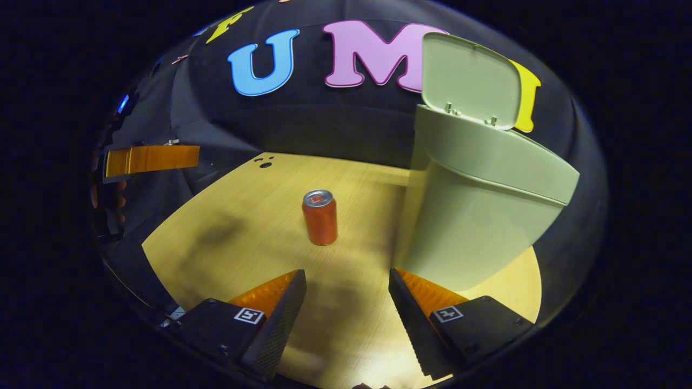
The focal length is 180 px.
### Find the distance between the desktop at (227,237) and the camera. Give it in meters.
0.342 meters

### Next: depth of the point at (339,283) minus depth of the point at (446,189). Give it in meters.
0.146 meters

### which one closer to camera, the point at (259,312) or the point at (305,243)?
The point at (259,312)

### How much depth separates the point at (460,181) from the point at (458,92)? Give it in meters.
0.068 meters

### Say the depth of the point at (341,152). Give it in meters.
0.641 meters

